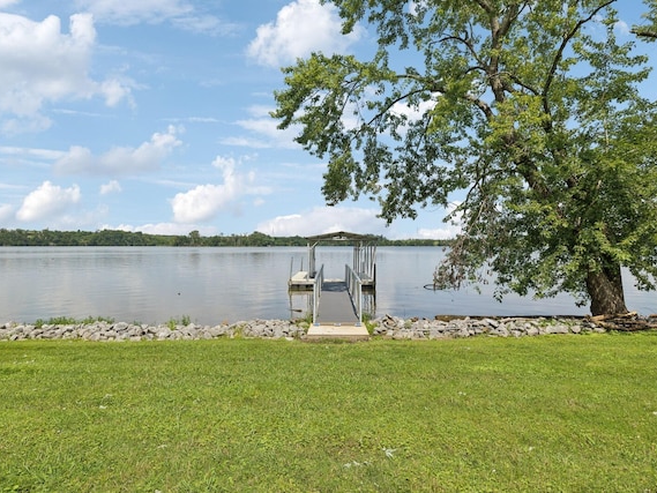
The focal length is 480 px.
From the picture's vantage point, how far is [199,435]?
4.65 metres

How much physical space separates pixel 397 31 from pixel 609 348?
11.4 meters

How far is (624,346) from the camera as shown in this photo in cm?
927

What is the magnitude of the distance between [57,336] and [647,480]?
11987 mm

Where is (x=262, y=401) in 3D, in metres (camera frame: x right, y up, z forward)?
(-0.79, -1.86, 5.70)

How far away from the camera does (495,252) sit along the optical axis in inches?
537

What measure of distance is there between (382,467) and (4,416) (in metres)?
4.15

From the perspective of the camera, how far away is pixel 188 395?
19.4 feet

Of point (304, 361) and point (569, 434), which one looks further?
point (304, 361)

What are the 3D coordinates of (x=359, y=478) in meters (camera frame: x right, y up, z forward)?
(0.25, -1.89, 3.87)

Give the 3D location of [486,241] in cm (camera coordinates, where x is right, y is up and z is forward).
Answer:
(438, 13, 1323)

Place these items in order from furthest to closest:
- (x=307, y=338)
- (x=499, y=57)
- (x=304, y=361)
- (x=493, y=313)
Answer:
1. (x=493, y=313)
2. (x=499, y=57)
3. (x=307, y=338)
4. (x=304, y=361)

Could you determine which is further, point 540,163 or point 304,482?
point 540,163

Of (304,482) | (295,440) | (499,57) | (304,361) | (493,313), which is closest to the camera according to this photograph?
(304,482)

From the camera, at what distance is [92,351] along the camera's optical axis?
350 inches

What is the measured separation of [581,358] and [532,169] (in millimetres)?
6025

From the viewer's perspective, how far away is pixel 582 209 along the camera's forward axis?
40.1 feet

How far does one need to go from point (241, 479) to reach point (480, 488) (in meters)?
1.90

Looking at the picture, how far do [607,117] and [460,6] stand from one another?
5046mm

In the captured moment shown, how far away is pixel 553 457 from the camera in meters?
4.29

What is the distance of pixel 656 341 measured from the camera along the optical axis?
32.5 ft

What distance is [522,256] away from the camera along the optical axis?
1379 centimetres

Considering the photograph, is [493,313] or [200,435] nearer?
[200,435]
